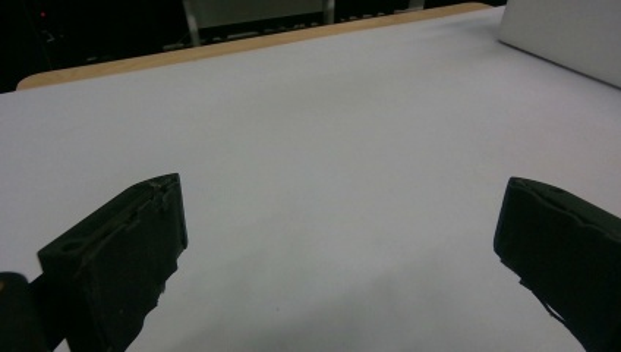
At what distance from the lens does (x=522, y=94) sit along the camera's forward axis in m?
0.326

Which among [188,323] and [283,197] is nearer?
[188,323]

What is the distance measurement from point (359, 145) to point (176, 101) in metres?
0.184

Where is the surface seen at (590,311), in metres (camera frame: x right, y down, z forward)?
(0.058, 0.028, 0.066)

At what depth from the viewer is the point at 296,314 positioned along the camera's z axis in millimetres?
158

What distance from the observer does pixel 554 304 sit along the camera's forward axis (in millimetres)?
74

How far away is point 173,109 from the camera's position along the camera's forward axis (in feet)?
0.985

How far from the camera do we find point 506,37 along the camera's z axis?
0.421 meters

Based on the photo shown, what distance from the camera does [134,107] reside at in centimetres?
30.1

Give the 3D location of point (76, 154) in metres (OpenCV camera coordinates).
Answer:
(-0.184, -0.017, 0.249)

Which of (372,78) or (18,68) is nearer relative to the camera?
(372,78)

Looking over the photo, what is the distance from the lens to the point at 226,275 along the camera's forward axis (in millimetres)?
174

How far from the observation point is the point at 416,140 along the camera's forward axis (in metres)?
0.267

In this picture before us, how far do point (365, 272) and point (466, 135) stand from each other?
16.6 centimetres

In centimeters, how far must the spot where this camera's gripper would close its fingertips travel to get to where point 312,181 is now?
11.6

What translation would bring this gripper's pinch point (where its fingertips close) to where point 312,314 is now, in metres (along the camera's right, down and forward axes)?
(-0.009, 0.061, 0.045)

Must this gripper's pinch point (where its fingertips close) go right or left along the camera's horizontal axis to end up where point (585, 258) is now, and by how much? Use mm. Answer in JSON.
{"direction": "right", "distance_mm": 48}

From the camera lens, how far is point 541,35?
1.256ft

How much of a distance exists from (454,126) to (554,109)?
11.3 centimetres

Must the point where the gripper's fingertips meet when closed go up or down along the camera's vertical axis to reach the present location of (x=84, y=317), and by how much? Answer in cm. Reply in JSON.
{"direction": "down", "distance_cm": 1.8}

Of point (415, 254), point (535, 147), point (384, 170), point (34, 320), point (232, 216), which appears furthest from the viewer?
point (535, 147)

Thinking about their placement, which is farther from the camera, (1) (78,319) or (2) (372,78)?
(2) (372,78)

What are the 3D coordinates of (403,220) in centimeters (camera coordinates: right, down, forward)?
(5.9, 2.8, 20.3)

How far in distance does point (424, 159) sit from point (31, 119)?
345 millimetres

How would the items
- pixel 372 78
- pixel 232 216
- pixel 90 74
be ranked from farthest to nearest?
pixel 90 74, pixel 372 78, pixel 232 216

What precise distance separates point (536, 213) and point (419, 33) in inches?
17.88

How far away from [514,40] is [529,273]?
44.4 centimetres
